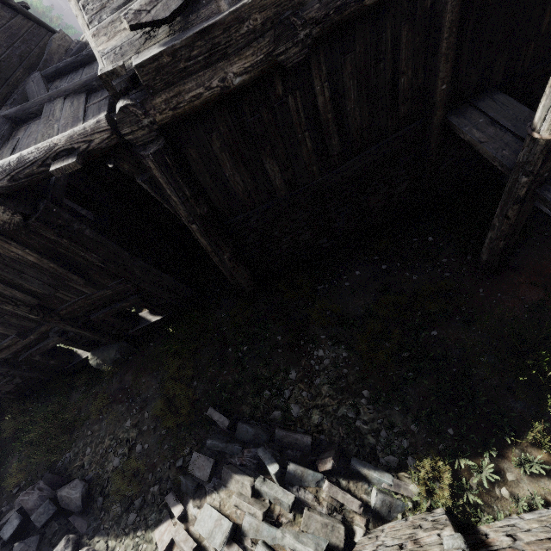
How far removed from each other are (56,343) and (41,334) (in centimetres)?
42

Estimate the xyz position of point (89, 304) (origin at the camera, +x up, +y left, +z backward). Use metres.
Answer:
(-0.69, 4.43, -6.55)

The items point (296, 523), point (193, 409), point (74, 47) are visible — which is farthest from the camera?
point (74, 47)

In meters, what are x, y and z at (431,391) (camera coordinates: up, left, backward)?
(-2.11, -2.84, -5.01)

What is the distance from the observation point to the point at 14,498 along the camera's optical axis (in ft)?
22.3

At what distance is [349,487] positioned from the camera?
4.54 meters

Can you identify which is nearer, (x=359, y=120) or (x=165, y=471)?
(x=359, y=120)

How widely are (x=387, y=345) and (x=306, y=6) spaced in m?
5.73

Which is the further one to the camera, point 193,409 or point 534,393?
point 193,409

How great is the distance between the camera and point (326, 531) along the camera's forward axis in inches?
161

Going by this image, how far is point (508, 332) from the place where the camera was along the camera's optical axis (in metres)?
5.00

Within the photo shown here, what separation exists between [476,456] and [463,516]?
34.2 inches

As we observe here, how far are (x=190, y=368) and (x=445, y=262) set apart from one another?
6.56 metres

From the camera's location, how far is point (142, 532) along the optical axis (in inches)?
208

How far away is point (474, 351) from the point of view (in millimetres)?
5215

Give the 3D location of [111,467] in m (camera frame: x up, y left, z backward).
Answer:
(-4.34, 3.70, -6.21)

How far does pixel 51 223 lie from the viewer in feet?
15.8

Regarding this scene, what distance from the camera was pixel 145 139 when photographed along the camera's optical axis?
4.23 meters

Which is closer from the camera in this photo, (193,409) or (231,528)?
(231,528)

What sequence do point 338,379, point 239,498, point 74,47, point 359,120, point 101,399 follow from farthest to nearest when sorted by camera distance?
point 74,47
point 101,399
point 338,379
point 359,120
point 239,498

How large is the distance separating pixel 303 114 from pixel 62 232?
473 centimetres

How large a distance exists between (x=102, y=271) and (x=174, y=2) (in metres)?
4.86

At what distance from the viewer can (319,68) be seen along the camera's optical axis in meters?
4.18
